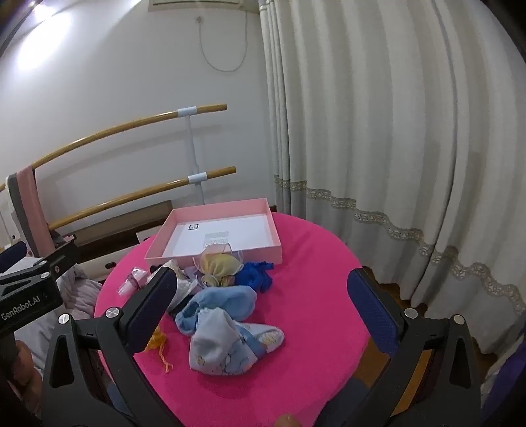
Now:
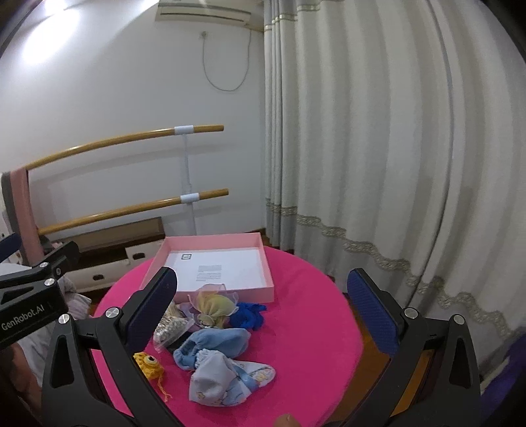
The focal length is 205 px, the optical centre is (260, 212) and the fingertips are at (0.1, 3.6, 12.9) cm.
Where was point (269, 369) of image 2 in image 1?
[277, 331]
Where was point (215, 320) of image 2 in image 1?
[220, 280]
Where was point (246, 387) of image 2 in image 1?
[252, 351]
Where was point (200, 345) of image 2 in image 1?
[202, 304]
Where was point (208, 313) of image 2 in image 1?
[212, 273]
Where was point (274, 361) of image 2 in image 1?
[283, 323]
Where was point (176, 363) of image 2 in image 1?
[178, 328]
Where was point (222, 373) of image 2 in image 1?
[223, 332]
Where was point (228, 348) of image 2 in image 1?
[233, 309]
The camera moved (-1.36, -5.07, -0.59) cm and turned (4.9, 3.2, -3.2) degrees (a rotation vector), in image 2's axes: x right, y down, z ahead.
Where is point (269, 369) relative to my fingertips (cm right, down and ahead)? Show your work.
Same point in image 1: (277, 331)
Lens distortion: too large to triangulate
Estimated depth ~ 24.4 cm
Right of the camera ~ 1.3 cm
Down from the camera ~ 23.8 cm
From the fingertips = (right, down, depth) - fingertips = (1.3, 23.8, 24.4) - (0.1, 3.6, 12.9) = (1.2, 20.2, 11.5) cm
Between the fingers? no
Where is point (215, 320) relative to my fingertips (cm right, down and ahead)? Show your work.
Same point in image 1: (220, 280)
Lens distortion: too large to triangulate
Estimated depth ~ 30.8 cm
Right of the camera ~ -7.7 cm
Down from the camera ~ 18.3 cm
From the fingertips = (right, down, depth) - fingertips = (-7.7, 18.3, 30.8) - (0.1, 3.6, 12.9) = (-7.8, 14.7, 17.9) cm
Between the fingers? no
